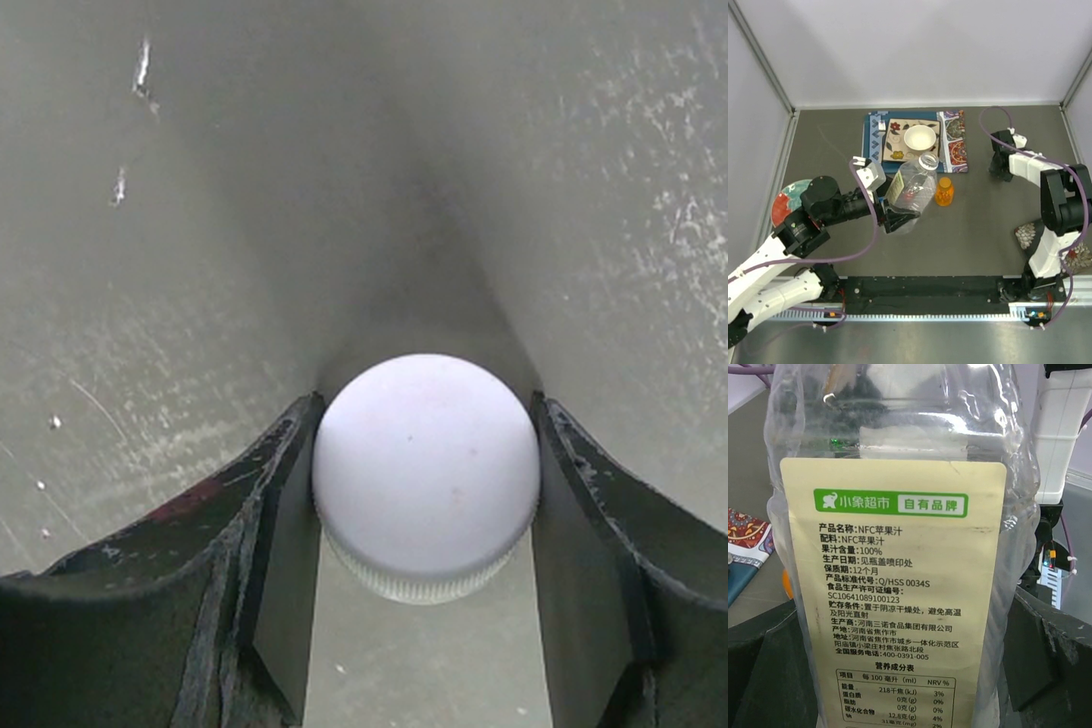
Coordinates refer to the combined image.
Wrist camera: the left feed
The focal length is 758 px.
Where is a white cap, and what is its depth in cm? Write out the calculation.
Location: (424, 470)
Edges: (426, 355), (426, 601)
Size in pixels = 601 − 355 = 246 px
Physical size ≈ 4.2 cm
Distance from the camera = focal length × physical size / size in pixels = 758 × 4.2 / 246 = 12.9 cm
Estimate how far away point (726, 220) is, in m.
0.140
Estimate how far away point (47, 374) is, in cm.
15.1
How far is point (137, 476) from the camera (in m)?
0.158
